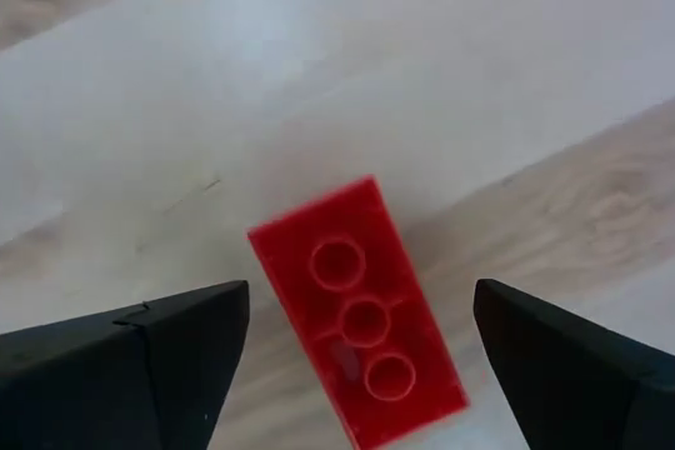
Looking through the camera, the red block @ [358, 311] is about 10.0 centimeters away.
